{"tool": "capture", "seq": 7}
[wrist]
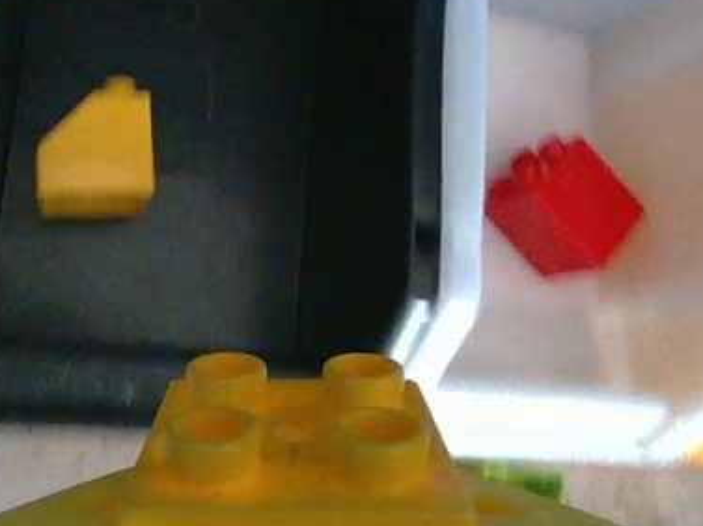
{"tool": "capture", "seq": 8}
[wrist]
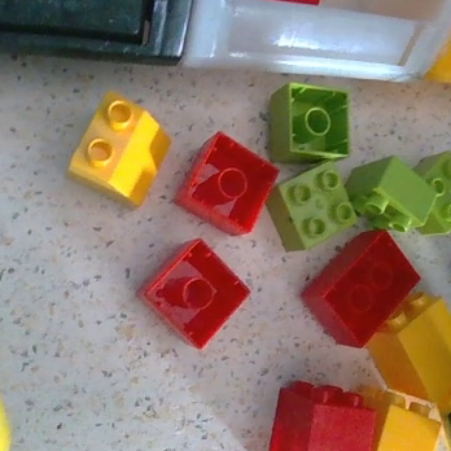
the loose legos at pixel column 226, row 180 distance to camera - 21.1 cm
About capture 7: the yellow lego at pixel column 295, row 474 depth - 6.8 cm
